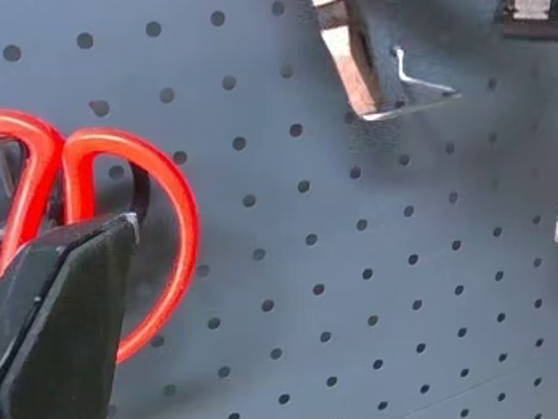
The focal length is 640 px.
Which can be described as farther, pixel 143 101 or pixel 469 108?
pixel 469 108

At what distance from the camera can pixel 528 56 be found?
28.1 cm

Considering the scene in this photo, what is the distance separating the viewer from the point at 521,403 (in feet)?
1.165

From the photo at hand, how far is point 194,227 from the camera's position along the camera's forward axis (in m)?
0.197

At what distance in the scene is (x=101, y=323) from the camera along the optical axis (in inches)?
3.54

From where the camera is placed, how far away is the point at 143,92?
0.748 ft

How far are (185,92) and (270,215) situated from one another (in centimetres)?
6.2

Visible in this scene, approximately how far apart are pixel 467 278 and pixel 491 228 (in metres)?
0.027

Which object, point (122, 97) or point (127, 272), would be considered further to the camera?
point (122, 97)

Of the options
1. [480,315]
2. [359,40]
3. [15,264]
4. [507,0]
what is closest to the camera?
[15,264]

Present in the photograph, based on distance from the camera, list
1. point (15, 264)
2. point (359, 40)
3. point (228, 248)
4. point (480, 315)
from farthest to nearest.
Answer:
point (480, 315), point (228, 248), point (359, 40), point (15, 264)

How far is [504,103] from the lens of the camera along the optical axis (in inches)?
11.22

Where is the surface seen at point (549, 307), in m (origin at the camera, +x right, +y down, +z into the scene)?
(0.147, 0.053, 0.340)

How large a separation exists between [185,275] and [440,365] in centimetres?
17.5

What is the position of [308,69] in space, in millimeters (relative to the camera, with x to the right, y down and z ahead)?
(12, -55, 247)

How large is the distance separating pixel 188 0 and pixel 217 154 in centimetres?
5.8

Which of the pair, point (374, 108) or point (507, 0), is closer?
point (507, 0)

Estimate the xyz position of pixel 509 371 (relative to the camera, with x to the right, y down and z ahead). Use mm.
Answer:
(126, 88, 344)

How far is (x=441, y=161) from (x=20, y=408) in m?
0.243

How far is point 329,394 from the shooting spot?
304 millimetres

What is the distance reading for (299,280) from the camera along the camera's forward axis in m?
0.278

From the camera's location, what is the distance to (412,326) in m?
0.310

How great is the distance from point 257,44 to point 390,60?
0.185 feet
